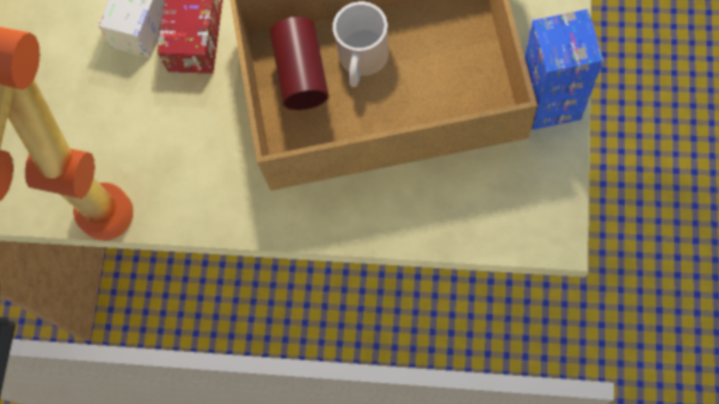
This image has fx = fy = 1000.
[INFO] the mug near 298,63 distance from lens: 1.4 metres.
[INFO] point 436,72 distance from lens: 1.5 metres.
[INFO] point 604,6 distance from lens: 2.5 metres.
